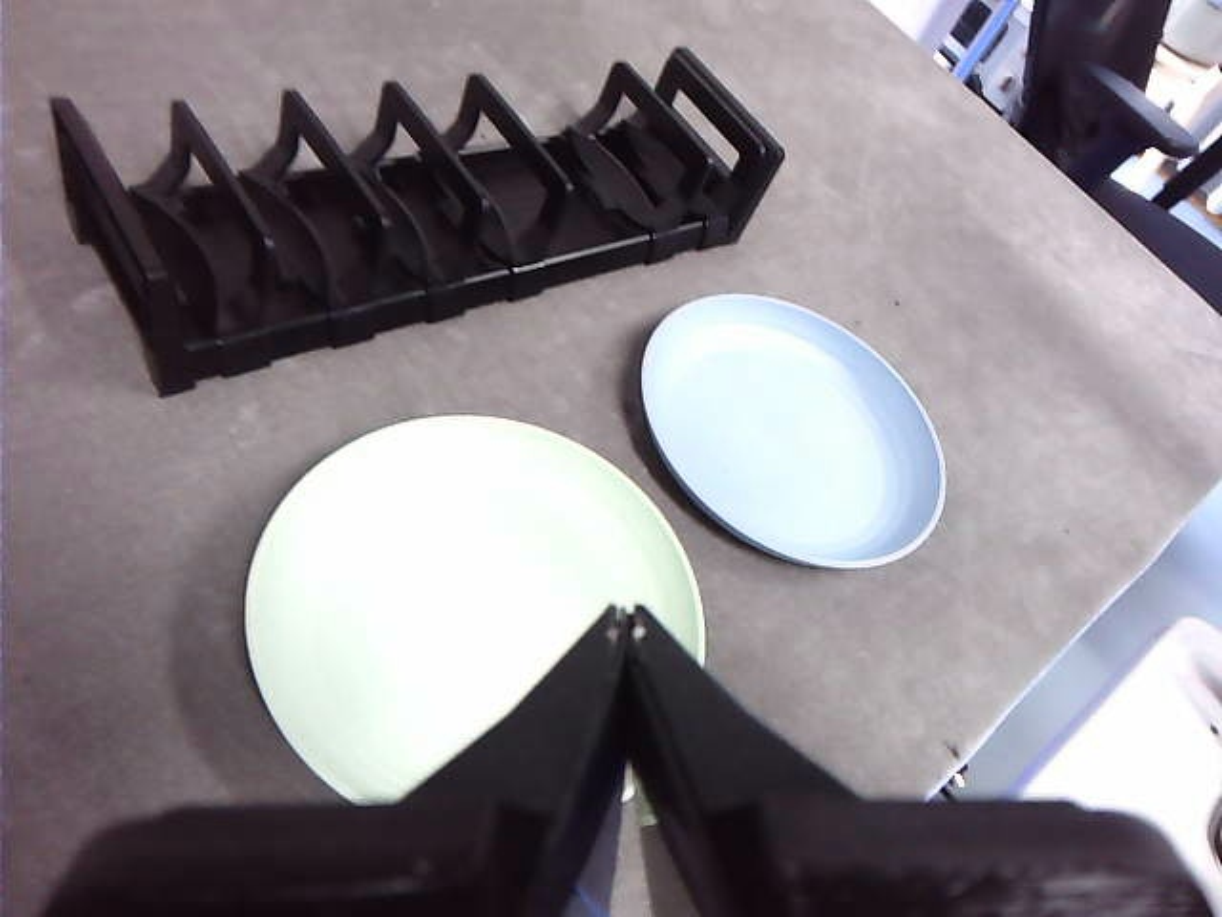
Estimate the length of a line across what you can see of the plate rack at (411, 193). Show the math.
True size ≈ 40.3 cm
Opposite edges: (94, 247), (762, 194)
Size in pixels = √((762 − 94)² + (247 − 194)²) = 670 px
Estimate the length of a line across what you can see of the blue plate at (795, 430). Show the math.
True size ≈ 20.2 cm
Opposite edges: (652, 334), (930, 532)
Size in pixels = √((930 − 652)² + (532 − 334)²) = 341 px
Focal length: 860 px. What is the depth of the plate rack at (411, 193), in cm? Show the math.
Depth = focal length × true size ÷ size in pixels = 860 × 40.3 ÷ 670 = 51.7 cm
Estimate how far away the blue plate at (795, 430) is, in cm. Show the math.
Depth = focal length × true size ÷ size in pixels = 860 × 20.2 ÷ 341 = 50.9 cm
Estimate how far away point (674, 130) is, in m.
0.573
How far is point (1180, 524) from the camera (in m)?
0.624
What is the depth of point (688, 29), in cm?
80.1
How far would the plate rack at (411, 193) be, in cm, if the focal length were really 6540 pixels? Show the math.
Depth = focal length × true size ÷ size in pixels = 6540 × 40.3 ÷ 670 = 393.4 cm
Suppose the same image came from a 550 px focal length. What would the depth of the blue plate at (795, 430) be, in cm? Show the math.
Depth = focal length × true size ÷ size in pixels = 550 × 20.2 ÷ 341 = 32.6 cm
